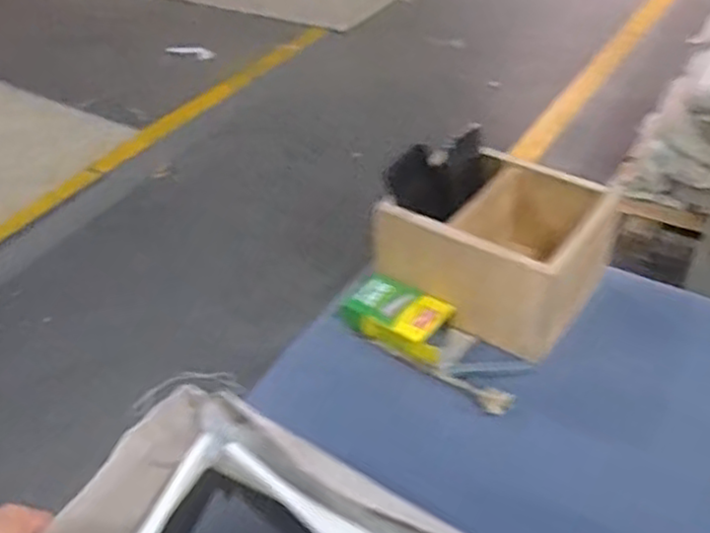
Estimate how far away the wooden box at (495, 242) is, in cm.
87.2
